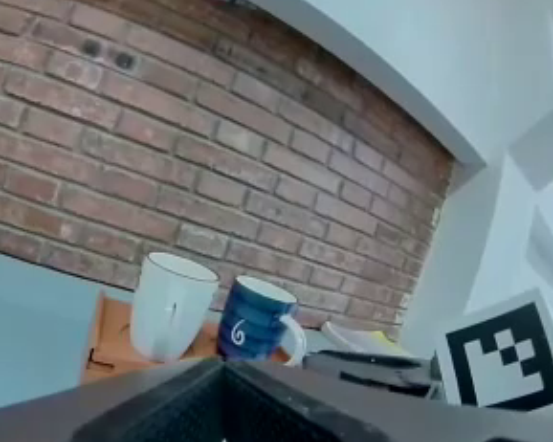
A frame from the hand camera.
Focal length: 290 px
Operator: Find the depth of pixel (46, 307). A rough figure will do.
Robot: 13 inches.
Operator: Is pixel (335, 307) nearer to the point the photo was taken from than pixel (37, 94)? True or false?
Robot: False.
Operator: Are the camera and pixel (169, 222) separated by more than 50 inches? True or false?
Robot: False.
